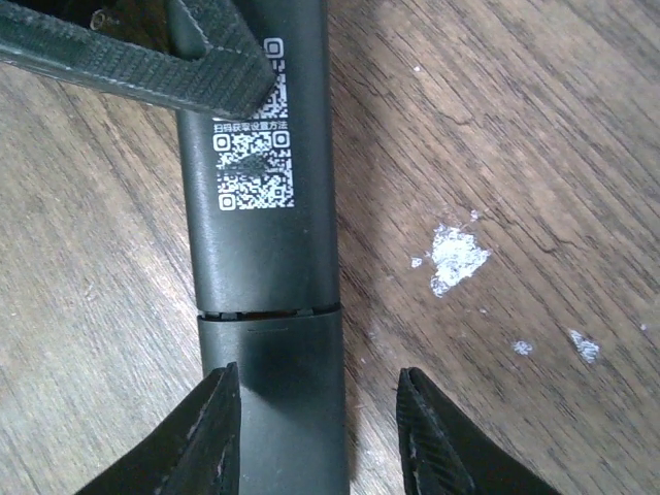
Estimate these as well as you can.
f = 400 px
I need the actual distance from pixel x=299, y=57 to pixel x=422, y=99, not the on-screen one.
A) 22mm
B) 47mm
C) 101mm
B
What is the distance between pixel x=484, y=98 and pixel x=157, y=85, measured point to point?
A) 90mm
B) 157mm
A
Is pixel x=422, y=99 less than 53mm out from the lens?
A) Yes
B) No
B
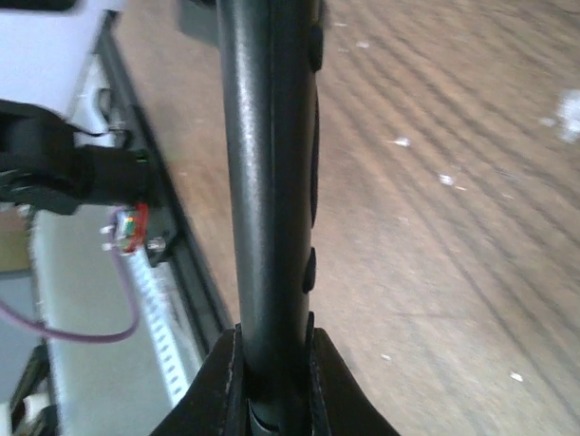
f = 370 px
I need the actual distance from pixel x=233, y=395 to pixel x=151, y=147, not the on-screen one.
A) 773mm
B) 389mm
B
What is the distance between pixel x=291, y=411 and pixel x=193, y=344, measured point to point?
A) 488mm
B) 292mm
B
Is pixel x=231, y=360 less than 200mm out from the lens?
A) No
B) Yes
B
